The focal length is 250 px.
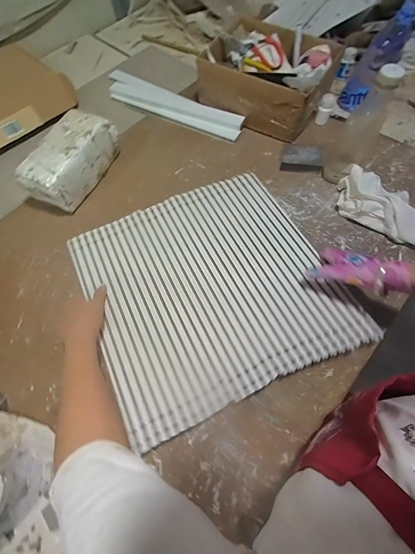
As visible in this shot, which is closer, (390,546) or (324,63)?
(390,546)

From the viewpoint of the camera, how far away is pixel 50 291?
528 millimetres

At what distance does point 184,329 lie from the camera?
44.1 cm

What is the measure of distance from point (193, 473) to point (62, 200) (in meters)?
0.596

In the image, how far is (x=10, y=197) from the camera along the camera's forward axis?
0.644m

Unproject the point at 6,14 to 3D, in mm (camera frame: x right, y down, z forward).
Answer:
(-636, -831, 777)

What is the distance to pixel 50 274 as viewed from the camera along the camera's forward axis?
1.789ft

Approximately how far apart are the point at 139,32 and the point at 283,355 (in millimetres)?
1330

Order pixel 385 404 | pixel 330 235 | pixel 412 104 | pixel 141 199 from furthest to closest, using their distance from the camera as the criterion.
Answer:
pixel 412 104 > pixel 141 199 > pixel 330 235 > pixel 385 404

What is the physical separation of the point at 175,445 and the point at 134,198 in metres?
0.541

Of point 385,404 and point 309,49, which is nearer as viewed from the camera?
point 385,404

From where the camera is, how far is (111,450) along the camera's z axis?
24.6cm

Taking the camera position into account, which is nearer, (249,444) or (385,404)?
(385,404)

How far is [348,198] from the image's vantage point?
1.832ft

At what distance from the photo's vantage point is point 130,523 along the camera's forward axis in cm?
18.5

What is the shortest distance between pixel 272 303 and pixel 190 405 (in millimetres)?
224

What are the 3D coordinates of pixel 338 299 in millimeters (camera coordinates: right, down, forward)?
(239, 42, 448)

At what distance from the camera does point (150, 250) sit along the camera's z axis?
1.674 ft

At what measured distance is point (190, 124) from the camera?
706 mm

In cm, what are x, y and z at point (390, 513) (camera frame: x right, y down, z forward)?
(12.3, 15.9, 16.5)

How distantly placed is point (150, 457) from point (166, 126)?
2.623 feet

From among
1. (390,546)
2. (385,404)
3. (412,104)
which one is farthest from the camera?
(412,104)

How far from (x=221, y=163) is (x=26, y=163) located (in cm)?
45.3
